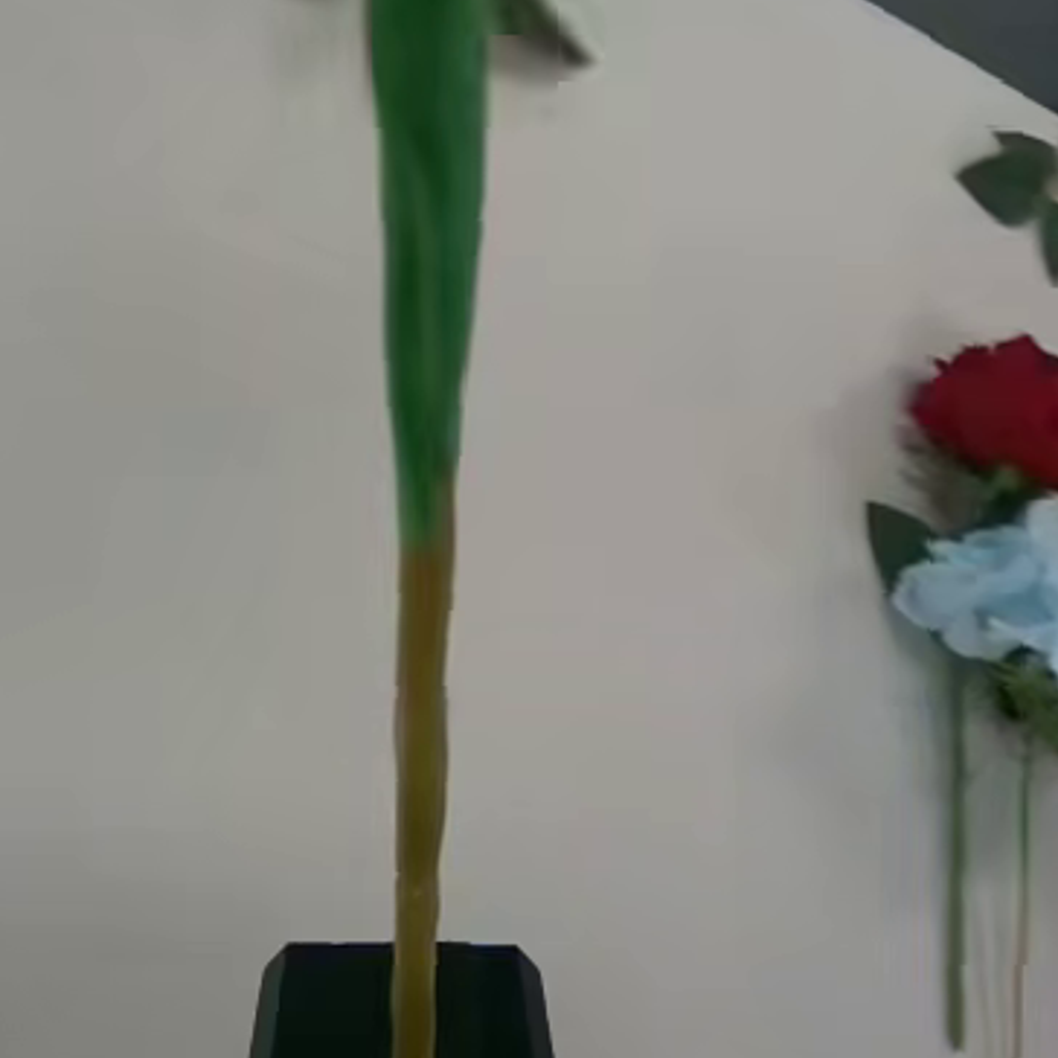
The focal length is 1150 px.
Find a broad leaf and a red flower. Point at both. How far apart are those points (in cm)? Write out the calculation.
Broad leaf: pixel (896, 544), depth ≈ 51.9 cm
Red flower: pixel (1042, 417), depth ≈ 51.5 cm
Difference across the image ≈ 8.7 cm
Depth difference = 51.9 - 51.5 = 0.4 cm
Distance = √(difference across the image² + depth difference²) = √(8.7² + 0.4²) = 8.7 cm
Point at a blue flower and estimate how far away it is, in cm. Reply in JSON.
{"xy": [1056, 585], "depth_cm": 46.5}
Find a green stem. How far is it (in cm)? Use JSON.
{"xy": [957, 681], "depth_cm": 53.3}
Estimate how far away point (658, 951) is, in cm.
40.8
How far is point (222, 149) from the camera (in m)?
0.389
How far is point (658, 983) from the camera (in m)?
0.405
